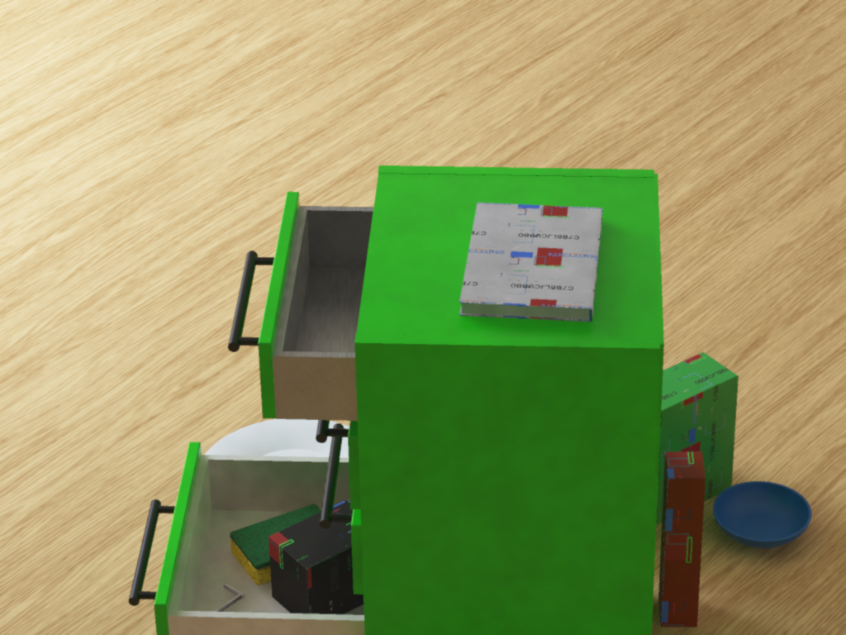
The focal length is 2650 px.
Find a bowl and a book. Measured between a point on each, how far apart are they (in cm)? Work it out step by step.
Bowl: at (762, 513), depth ≈ 294.7 cm
Book: at (532, 262), depth ≈ 239.9 cm
Gap across the image ≈ 38.6 cm
Depth gap = 294.7 - 239.9 = 54.8 cm
Straight-line distance = √(gap across the image² + depth gap²) = √(38.6² + 54.8²) = 67.0 cm
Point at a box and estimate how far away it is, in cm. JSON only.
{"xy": [681, 538], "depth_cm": 272.9}
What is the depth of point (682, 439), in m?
2.898
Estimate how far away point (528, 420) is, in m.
2.356
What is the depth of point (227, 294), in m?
3.342
